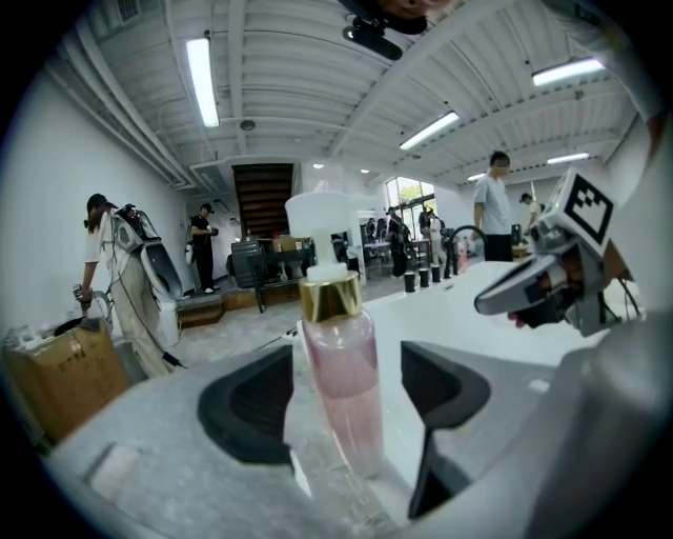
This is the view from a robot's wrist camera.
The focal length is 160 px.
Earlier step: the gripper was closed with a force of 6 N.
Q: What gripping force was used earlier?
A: 6 N
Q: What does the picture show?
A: A gripper's jaws are around a pump bottle of pink liquid in a white-walled workspace with several people in the background.
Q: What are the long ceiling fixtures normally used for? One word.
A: Lighting
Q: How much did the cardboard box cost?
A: Can't tell from the photo.
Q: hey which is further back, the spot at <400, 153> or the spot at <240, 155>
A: spot at <400, 153>
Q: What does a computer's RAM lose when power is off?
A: Its stored data
